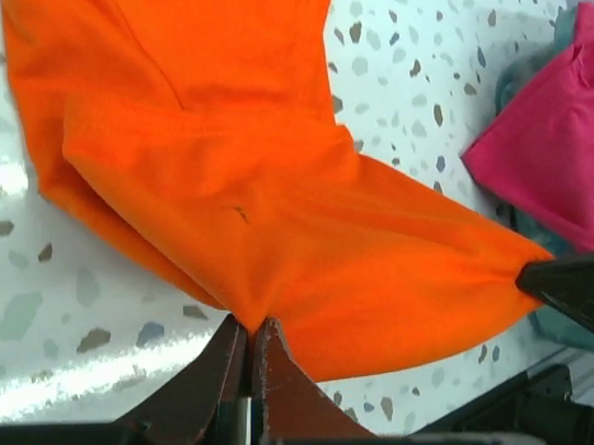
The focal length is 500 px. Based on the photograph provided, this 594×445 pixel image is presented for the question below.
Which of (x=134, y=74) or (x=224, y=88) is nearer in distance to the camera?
(x=134, y=74)

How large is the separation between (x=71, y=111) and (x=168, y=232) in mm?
107

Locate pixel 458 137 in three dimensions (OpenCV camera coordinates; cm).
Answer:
(15.4, -8.1, 48.2)

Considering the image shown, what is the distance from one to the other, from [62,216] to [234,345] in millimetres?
190

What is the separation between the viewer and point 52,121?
25.5 cm

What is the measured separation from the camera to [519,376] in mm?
510

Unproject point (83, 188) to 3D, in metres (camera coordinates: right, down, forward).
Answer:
(-0.111, -0.017, 0.253)

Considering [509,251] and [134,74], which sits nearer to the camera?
[509,251]

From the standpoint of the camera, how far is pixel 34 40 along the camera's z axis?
25.0 centimetres

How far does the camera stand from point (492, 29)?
53.5 centimetres

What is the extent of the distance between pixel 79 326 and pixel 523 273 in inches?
9.20

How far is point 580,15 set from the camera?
451 millimetres

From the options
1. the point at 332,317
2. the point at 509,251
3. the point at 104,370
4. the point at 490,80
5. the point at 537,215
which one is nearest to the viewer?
the point at 332,317

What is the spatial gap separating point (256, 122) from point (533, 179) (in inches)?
10.95

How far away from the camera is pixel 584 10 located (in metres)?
0.451

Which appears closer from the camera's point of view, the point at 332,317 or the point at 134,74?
the point at 332,317

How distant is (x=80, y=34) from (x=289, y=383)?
24.0 cm

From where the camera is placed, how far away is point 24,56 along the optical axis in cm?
25.1

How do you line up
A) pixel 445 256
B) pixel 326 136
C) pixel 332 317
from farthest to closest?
1. pixel 326 136
2. pixel 445 256
3. pixel 332 317

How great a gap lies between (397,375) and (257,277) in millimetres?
285

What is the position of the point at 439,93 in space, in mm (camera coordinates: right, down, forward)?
(132, -120, 470)

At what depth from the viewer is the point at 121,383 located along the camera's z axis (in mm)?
272

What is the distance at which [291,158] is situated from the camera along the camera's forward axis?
1.071 ft
